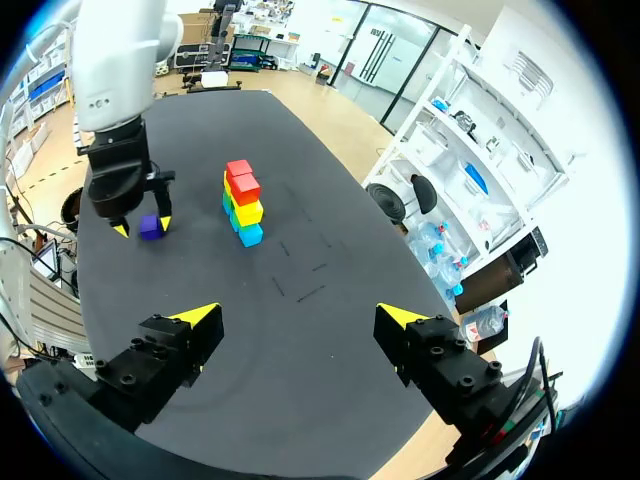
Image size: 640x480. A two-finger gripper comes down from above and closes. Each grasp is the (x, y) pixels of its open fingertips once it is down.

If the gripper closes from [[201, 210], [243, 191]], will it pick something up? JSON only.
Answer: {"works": false, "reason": "finger_hits_object"}

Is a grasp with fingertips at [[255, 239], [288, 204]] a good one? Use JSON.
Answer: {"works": false, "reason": "misses"}

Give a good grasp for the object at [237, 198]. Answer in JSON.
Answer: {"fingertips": [[223, 211], [262, 182]]}

